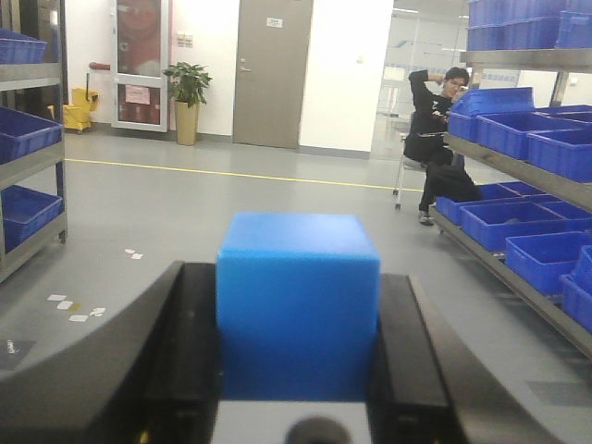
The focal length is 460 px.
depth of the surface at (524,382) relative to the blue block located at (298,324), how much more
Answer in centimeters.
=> 170
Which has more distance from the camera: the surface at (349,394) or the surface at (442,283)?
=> surface at (442,283)
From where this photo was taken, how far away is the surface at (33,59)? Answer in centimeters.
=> 219
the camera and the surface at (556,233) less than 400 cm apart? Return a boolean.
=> true
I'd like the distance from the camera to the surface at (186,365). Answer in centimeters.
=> 8
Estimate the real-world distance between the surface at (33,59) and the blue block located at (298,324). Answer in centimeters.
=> 252
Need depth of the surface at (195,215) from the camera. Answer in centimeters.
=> 323
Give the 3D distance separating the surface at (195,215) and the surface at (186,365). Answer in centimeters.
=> 322
